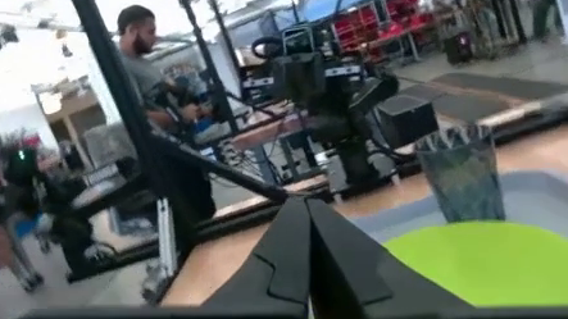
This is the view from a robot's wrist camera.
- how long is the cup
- approx. 116 millimetres
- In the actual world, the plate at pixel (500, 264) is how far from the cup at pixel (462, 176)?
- approx. 113 millimetres
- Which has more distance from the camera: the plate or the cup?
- the cup
